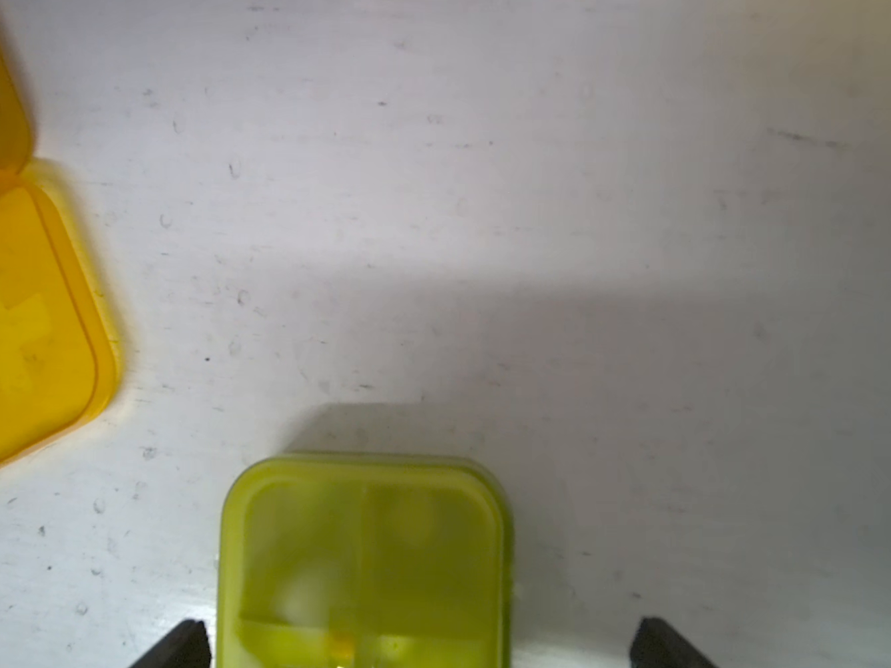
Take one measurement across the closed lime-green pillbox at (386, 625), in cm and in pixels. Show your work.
Physical span ≈ 7.0 cm
Edge pixels: (221, 621), (509, 628)
Apparent span = √((509 - 221)² + (628 - 621)²) = 288 px
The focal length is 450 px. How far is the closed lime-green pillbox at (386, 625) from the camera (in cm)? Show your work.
Depth = focal length × physical span / apparent span = 450 × 7.0 / 288 = 10.9 cm
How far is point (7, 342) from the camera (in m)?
0.132
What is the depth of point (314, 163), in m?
0.123
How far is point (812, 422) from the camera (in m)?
0.112
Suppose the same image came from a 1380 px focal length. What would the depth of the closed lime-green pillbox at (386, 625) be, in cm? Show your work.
Depth = focal length × physical span / apparent span = 1380 × 7.0 / 288 = 33.5 cm
